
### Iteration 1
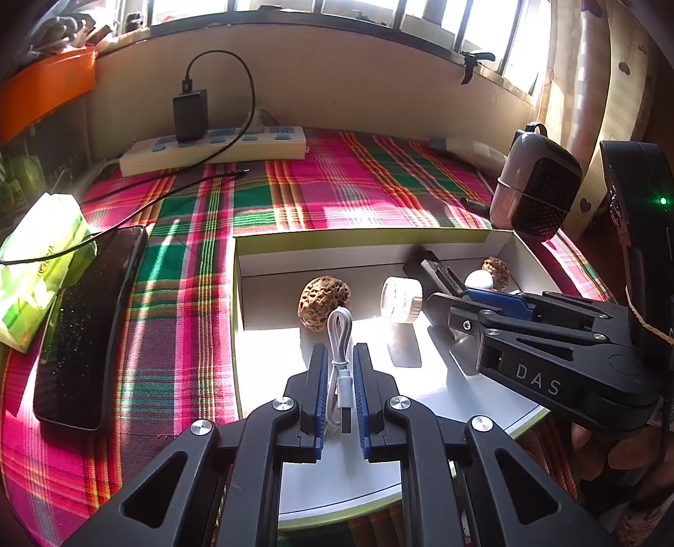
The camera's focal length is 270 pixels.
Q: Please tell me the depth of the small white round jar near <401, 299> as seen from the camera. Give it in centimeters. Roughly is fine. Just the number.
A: 15
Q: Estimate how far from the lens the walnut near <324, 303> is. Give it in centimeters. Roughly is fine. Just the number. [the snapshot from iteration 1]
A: 13

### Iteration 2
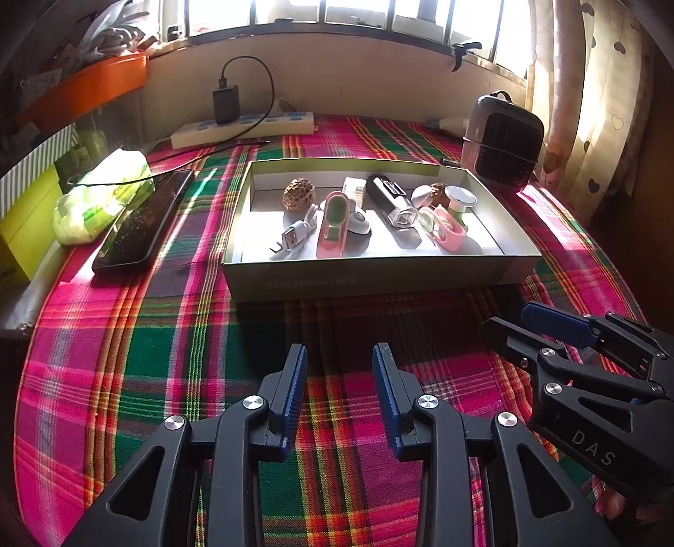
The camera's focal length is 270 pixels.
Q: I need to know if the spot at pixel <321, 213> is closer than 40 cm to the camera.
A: yes
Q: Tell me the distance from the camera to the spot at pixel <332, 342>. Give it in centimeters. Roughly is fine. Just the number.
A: 16
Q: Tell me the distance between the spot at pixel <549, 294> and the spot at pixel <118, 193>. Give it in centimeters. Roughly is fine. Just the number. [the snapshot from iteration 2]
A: 47
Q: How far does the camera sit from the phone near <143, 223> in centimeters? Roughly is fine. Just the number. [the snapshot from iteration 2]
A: 21
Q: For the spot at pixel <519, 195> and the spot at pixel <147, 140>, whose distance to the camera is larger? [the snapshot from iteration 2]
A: spot at pixel <147, 140>
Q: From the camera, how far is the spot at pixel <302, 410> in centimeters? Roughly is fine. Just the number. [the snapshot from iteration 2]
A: 13
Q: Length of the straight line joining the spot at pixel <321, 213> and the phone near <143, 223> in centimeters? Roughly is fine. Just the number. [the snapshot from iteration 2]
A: 18
